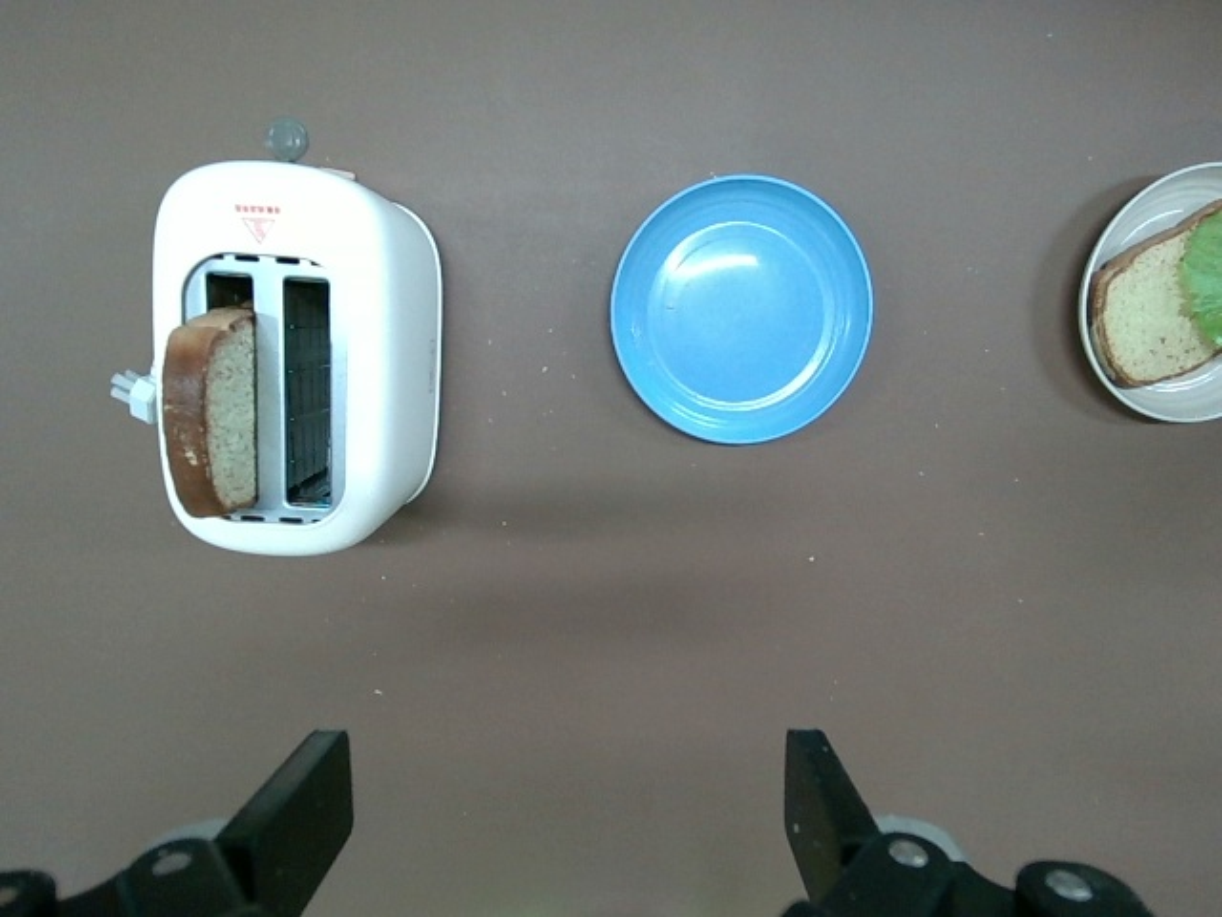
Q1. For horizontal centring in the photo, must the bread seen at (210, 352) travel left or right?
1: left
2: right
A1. 2

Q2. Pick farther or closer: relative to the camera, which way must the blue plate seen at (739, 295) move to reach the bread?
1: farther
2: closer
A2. 2

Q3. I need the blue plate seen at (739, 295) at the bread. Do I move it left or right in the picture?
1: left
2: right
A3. 1

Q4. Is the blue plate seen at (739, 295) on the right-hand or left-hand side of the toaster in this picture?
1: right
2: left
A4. 1

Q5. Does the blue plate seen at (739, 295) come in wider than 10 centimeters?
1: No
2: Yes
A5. 2

